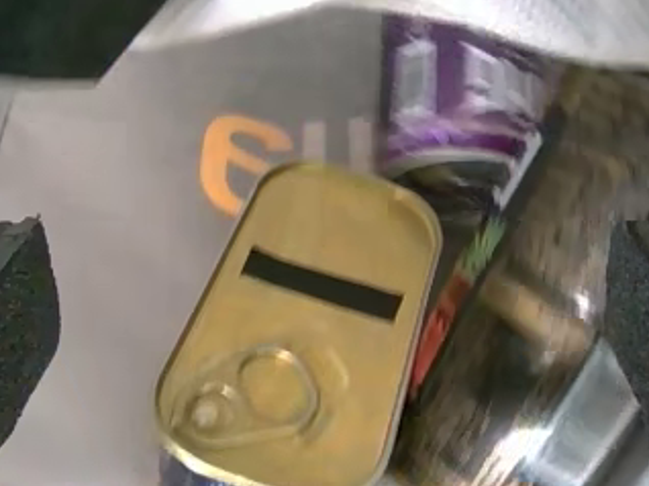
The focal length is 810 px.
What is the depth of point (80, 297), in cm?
27.5
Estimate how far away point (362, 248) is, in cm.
22.4
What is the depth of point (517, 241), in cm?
19.5
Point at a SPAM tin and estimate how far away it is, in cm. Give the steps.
Position in the image: (280, 386)
Edges: (189, 323), (402, 394)
Span in the image = √((402 − 189)² + (394 − 323)²) = 225 px
Real span ≈ 5.8 cm
Distance from the camera = focal length × real span / span in the image = 810 × 5.8 / 225 = 20.9 cm
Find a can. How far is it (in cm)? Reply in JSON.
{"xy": [521, 421], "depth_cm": 18.4}
